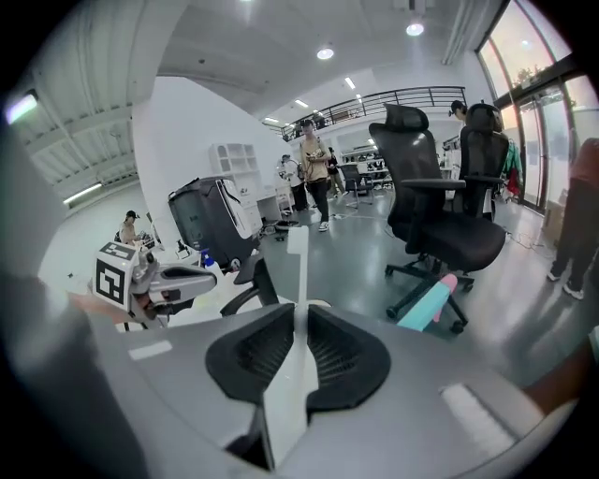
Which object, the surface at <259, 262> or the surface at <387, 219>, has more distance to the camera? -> The surface at <387, 219>.
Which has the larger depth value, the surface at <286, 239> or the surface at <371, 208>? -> The surface at <371, 208> is further away.
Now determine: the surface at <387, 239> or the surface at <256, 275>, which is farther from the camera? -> Farther: the surface at <387, 239>
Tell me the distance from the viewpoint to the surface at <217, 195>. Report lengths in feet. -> I'd say 4.3 ft.
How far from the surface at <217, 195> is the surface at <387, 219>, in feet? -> The distance is about 5.0 ft.
